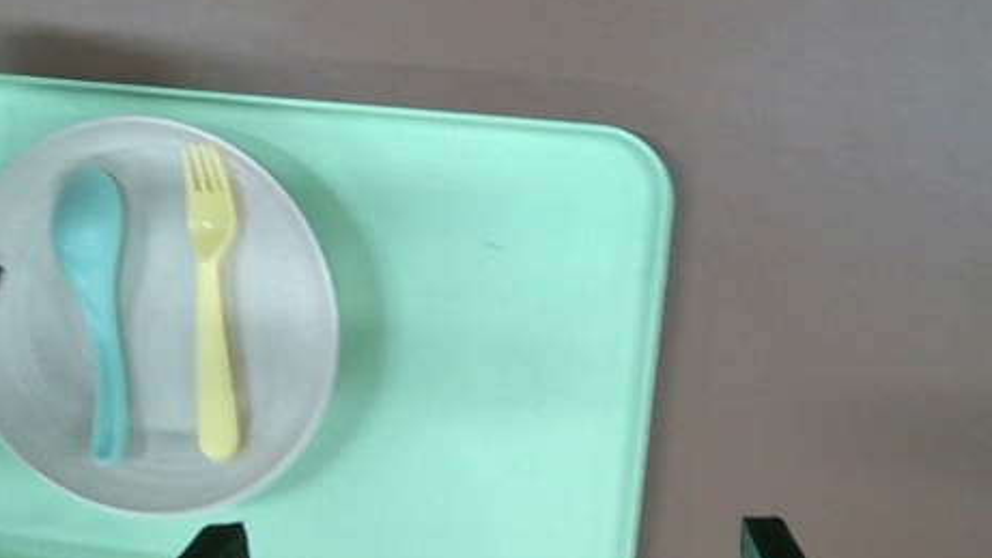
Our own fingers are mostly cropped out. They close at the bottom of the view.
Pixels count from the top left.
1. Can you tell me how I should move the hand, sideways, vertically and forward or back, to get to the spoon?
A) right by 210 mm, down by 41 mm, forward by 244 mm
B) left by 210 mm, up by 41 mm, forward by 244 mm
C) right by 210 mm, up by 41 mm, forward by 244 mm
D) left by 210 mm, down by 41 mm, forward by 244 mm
B
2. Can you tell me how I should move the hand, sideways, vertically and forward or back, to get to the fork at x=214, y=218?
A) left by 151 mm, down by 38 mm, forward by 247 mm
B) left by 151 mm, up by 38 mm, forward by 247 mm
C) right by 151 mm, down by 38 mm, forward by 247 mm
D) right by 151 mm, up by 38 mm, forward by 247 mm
B
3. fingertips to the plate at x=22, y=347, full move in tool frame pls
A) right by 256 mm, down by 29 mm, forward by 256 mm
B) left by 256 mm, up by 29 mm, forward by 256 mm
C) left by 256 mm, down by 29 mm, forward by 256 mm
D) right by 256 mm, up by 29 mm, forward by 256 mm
C
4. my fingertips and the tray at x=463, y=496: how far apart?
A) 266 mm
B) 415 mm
A
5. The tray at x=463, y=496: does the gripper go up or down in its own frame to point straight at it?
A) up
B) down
B
